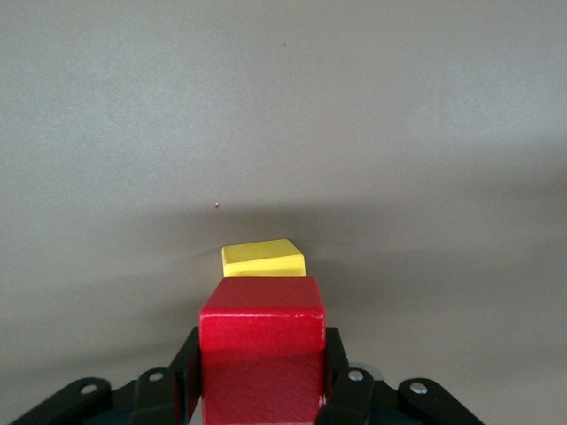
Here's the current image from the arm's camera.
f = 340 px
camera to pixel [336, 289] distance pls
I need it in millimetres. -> 274
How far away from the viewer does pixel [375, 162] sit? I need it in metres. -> 0.266
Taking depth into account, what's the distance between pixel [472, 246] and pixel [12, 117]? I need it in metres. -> 0.352
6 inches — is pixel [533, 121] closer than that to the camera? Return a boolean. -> False
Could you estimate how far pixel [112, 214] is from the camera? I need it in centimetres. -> 23.0
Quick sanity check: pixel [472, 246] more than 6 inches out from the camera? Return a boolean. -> True
